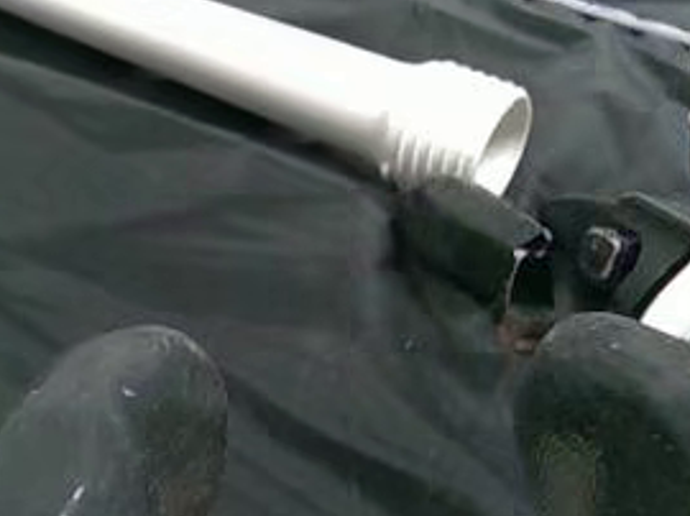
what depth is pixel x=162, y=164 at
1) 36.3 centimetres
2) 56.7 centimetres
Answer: 1
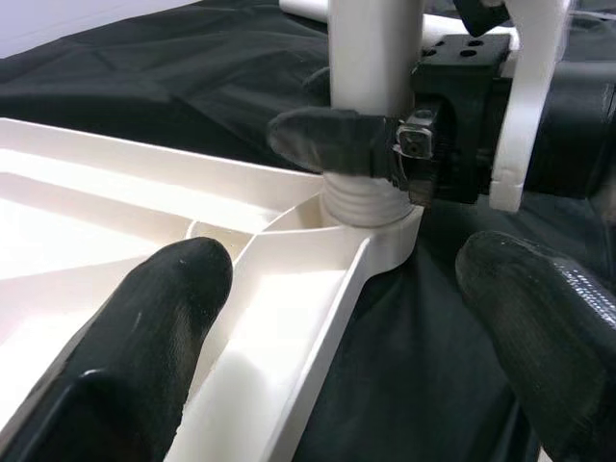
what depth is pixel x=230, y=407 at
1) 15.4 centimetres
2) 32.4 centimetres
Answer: 1
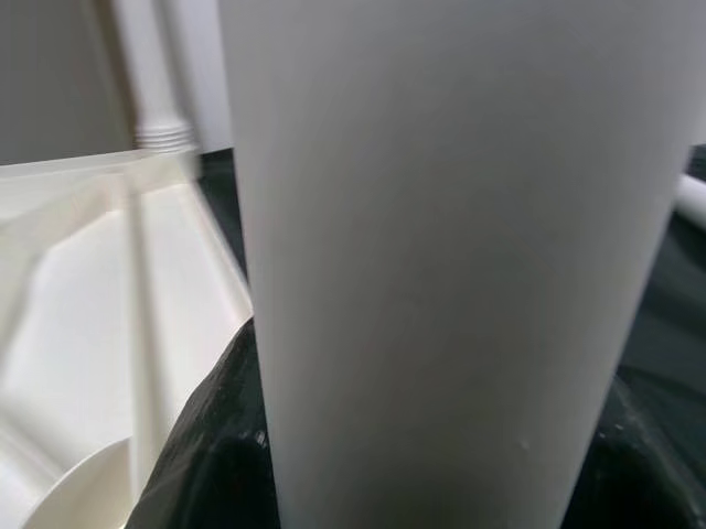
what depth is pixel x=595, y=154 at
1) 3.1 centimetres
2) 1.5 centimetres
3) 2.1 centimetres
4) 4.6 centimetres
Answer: 4
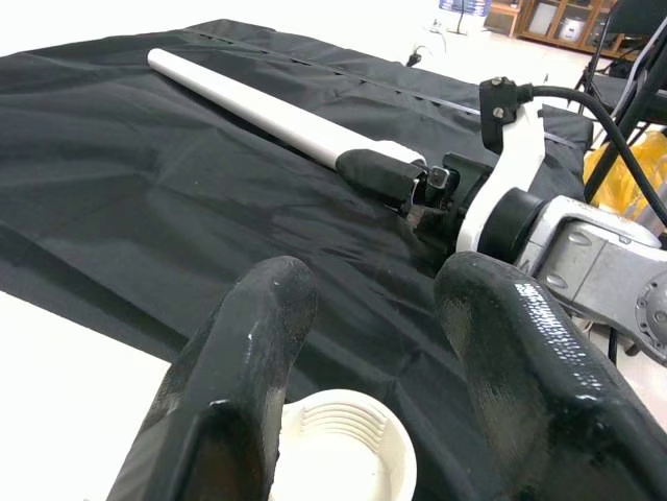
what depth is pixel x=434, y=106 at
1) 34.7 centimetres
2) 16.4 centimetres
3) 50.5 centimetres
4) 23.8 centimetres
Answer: 3
